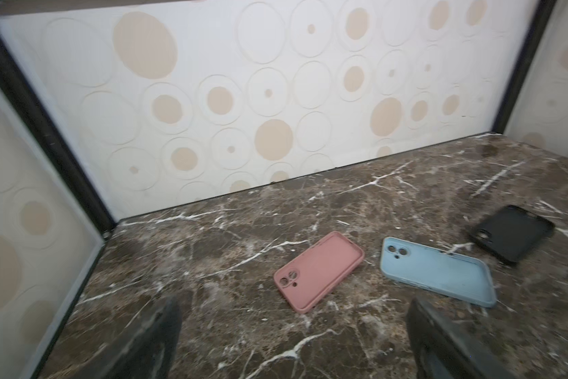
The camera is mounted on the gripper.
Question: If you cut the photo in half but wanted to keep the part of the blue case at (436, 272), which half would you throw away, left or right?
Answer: Left.

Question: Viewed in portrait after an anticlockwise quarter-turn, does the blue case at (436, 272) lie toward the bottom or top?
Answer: Top.

